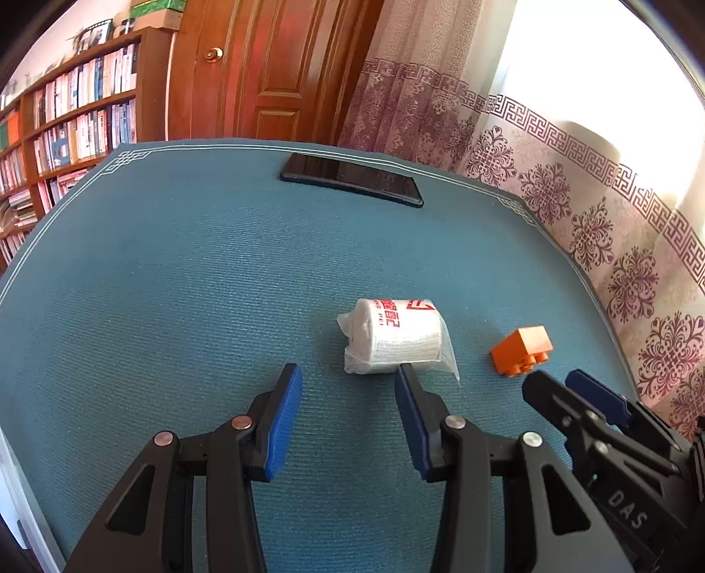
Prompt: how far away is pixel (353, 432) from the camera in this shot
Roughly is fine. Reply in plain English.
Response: Seen from the camera, pixel (353, 432) lies at a depth of 12 centimetres.

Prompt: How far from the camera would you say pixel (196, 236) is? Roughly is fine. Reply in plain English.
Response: In this image, the depth of pixel (196, 236) is roughly 18 centimetres.

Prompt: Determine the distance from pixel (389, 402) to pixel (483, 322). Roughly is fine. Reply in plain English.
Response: The actual distance between pixel (389, 402) and pixel (483, 322) is close to 11 centimetres.

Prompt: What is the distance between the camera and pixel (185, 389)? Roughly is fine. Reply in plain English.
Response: The depth of pixel (185, 389) is 11 centimetres.

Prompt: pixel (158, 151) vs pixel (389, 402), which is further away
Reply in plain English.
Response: Between pixel (158, 151) and pixel (389, 402), the one lying at greater depth is pixel (158, 151).

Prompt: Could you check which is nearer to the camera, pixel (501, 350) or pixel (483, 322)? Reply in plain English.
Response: Measured from the camera, the closer of pixel (501, 350) and pixel (483, 322) is pixel (501, 350).

